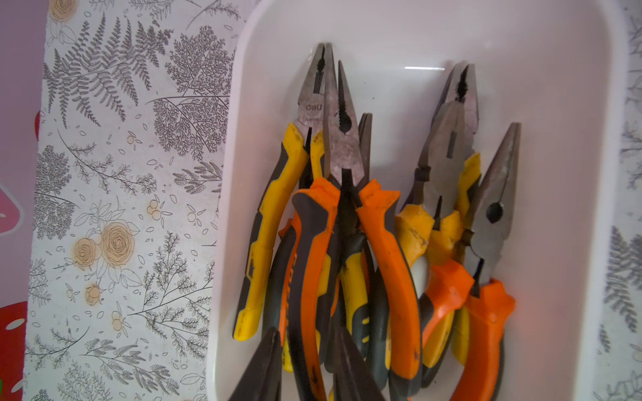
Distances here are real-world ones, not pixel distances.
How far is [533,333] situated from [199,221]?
0.223 m

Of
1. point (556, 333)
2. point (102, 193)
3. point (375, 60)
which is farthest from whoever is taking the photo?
point (102, 193)

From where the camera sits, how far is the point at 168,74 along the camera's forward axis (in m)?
0.201

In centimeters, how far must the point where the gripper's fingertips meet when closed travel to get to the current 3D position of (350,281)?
4.0

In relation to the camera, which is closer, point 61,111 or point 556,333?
point 556,333

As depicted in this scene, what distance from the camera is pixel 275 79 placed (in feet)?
0.462

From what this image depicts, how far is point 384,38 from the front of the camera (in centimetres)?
13.9

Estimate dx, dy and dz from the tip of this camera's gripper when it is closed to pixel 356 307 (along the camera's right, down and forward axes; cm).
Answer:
(2.4, 0.1, 2.9)

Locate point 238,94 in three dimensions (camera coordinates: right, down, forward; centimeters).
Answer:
(-3.9, -5.5, 11.6)

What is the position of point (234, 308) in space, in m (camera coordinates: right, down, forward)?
(-0.045, 0.054, 0.128)

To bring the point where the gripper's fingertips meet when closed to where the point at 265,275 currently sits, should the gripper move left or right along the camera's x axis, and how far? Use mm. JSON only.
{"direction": "left", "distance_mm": 28}

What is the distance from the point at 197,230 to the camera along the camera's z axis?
0.638ft

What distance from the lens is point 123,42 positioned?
0.212 m

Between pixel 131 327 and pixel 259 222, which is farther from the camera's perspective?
pixel 131 327

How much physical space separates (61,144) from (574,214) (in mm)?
390

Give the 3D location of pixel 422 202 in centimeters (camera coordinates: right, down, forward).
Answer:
(6.2, -0.3, 12.7)

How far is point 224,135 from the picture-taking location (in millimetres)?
189

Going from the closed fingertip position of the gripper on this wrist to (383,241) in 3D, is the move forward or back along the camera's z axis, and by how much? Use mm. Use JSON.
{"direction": "forward", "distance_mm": 18}

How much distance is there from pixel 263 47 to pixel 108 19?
0.696 ft

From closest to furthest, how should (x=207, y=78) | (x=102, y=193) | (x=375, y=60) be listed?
1. (x=375, y=60)
2. (x=207, y=78)
3. (x=102, y=193)

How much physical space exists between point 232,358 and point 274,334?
0.065 meters

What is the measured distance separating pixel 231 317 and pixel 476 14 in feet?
0.655

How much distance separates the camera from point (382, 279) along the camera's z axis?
0.123 metres

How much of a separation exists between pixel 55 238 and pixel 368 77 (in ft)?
1.086

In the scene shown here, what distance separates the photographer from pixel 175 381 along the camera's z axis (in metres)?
0.198

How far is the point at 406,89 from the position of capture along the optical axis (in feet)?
0.526

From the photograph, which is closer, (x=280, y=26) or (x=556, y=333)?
(x=556, y=333)
